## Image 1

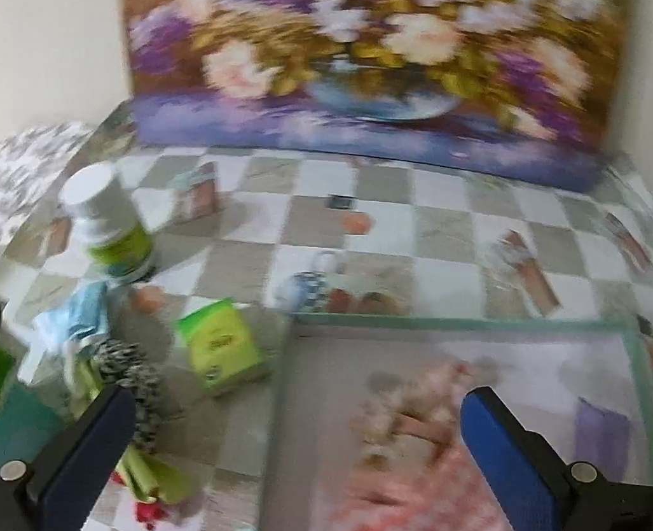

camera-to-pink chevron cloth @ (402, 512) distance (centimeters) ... 15.8
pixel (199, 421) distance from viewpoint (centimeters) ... 25.2
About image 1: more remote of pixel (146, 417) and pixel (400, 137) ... pixel (400, 137)
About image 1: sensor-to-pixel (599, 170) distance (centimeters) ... 44.9
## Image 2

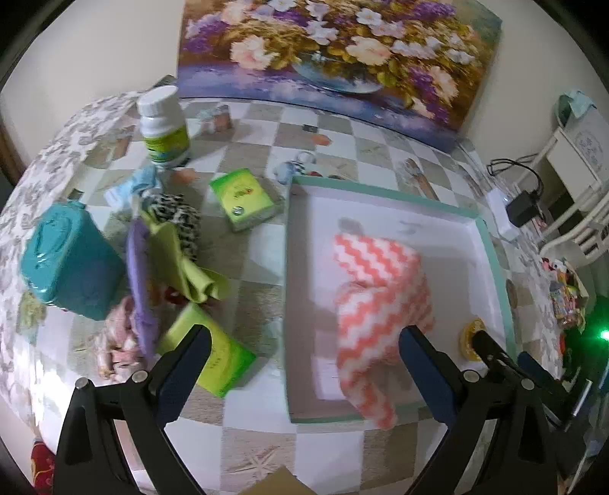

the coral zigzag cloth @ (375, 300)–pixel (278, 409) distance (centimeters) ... 12.0
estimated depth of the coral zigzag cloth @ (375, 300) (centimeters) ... 15.3
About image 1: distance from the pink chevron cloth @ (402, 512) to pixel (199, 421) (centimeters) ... 15.8
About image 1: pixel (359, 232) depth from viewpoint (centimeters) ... 36.4
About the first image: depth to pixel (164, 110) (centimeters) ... 43.6
